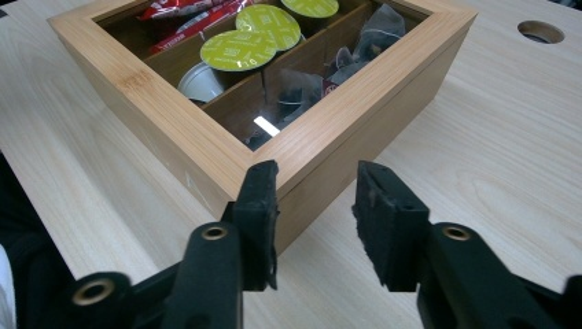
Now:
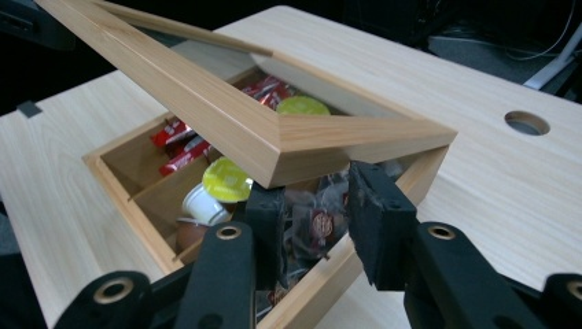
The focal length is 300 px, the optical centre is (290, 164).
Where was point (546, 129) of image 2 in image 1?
[561, 38]
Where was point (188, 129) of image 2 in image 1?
[181, 8]
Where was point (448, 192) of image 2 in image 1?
[457, 94]
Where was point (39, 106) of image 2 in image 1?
[4, 10]
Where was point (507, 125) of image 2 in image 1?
[520, 34]
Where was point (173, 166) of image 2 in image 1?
[165, 46]
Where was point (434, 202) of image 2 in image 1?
[443, 102]
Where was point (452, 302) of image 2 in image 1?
on the gripper
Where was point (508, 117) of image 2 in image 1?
[522, 28]
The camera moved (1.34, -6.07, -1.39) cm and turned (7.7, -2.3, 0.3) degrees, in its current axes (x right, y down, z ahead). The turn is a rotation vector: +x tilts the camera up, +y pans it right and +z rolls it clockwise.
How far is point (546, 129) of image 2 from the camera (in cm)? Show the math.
Match in image 1: (561, 38)
Lens distortion: small
Without the rotation = (561, 38) rotated by (-7.7, 2.3, -0.3) degrees = (570, 78)
Shift in y = 78 - 129 = -51 px
Pixels from centre = 78 - 164 = -86 px
Depth = (focal length × move down - pixels from centre × move ahead) / shift = (300 × (-6.07) - (-86) × (-1.39)) / (-51) = (-1821 - 119.54) / (-51) = -1940.54 / (-51) = 38.0 cm
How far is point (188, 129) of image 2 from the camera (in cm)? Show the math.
Match in image 1: (181, 8)
Lens distortion: small
Without the rotation = (181, 8) rotated by (-7.7, 2.3, -0.3) degrees = (200, 58)
Shift in y = 58 - 129 = -71 px
Pixels from centre = 58 - 164 = -106 px
Depth = (focal length × move down - pixels from centre × move ahead) / shift = (300 × (-6.07) - (-106) × (-1.39)) / (-71) = (-1821 - 147.34) / (-71) = -1968.34 / (-71) = 27.7 cm
